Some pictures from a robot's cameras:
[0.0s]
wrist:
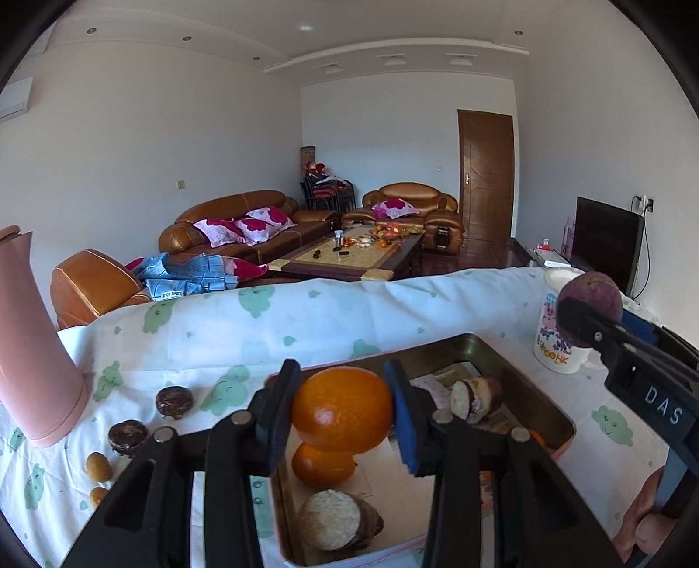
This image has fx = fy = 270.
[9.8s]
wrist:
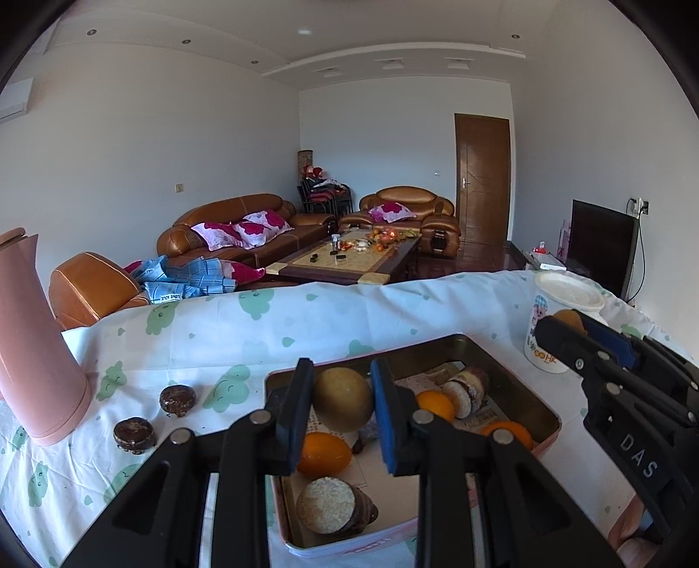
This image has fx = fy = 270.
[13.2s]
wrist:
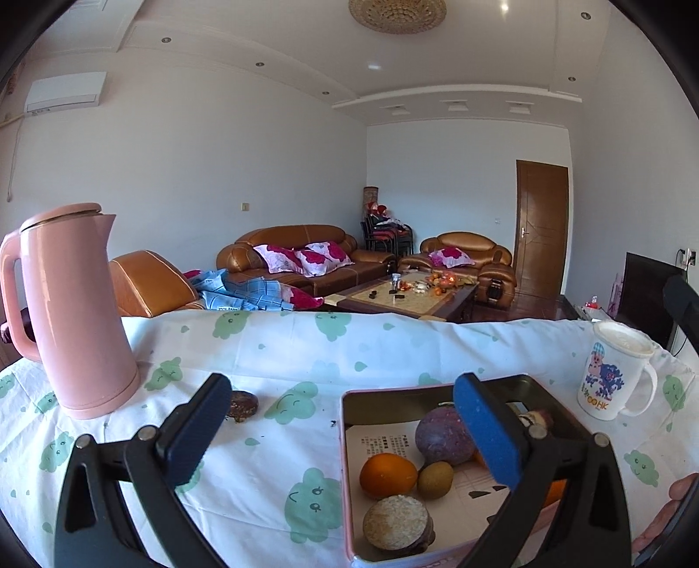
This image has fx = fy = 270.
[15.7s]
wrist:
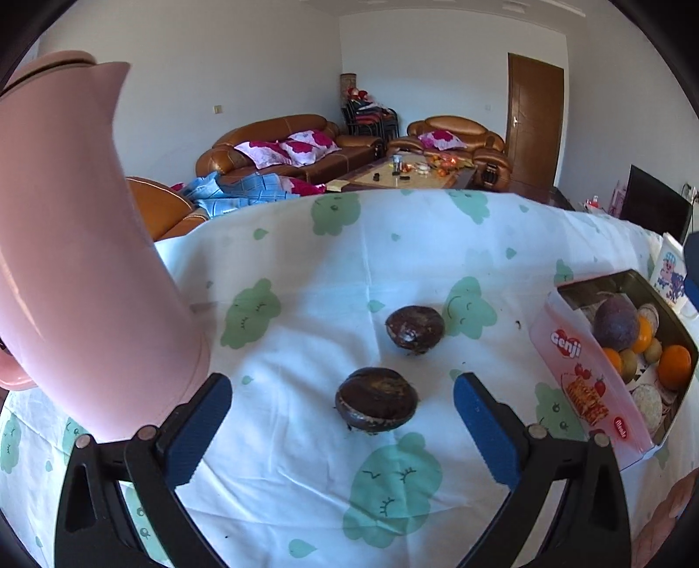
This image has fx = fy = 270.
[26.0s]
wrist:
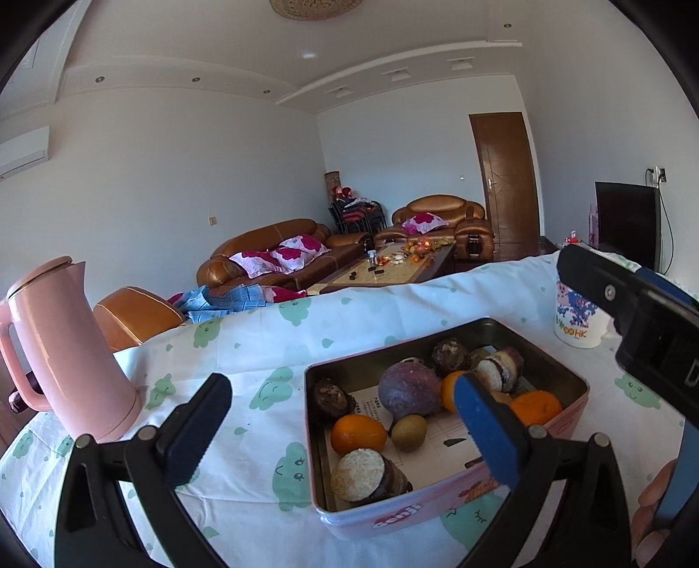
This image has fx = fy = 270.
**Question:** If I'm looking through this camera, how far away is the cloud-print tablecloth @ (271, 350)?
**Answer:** Its depth is about 12.7 inches.

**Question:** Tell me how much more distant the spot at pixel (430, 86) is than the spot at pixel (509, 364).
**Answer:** It's 114.7 inches deeper.

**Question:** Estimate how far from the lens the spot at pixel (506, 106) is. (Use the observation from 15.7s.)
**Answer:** Approximately 101.1 inches.

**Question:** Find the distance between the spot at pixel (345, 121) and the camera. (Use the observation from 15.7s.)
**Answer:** 134.7 inches.

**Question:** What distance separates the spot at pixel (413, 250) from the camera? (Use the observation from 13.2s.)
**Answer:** 169.3 inches or so.

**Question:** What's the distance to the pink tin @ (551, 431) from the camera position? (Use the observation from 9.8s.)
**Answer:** It's roughly 5.4 inches from the lens.

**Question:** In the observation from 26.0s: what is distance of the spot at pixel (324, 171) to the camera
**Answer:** It's about 171.9 inches away.

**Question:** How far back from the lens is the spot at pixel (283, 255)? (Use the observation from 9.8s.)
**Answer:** It's about 99.4 inches away.

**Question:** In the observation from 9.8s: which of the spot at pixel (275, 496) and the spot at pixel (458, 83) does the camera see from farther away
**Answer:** I'd go with the spot at pixel (458, 83).

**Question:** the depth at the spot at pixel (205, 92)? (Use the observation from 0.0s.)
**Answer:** Its depth is about 83.3 inches.

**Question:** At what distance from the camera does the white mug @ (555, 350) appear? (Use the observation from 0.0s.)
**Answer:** Approximately 8.7 inches.

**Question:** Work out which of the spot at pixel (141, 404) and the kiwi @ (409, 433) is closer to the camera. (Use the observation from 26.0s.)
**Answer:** The kiwi @ (409, 433).

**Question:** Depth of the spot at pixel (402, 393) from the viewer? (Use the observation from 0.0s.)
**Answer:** I'd estimate 3.5 inches.

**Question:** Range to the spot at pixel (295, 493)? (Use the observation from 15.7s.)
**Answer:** It's about 4.3 inches away.

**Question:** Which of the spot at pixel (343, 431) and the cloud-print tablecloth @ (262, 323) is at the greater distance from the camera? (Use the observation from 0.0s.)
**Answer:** Farther: the cloud-print tablecloth @ (262, 323)

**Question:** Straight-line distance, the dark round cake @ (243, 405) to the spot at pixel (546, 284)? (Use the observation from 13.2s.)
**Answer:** Best guess: 178.4 inches.

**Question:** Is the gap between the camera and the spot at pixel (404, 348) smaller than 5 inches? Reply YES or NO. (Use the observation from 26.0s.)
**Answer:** NO

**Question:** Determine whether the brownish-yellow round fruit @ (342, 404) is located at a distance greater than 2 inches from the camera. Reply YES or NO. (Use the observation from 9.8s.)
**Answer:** YES

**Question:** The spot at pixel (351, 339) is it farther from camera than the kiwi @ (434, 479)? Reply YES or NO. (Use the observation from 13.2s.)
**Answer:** YES

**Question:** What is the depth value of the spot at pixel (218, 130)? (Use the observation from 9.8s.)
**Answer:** The depth is 99.5 inches.

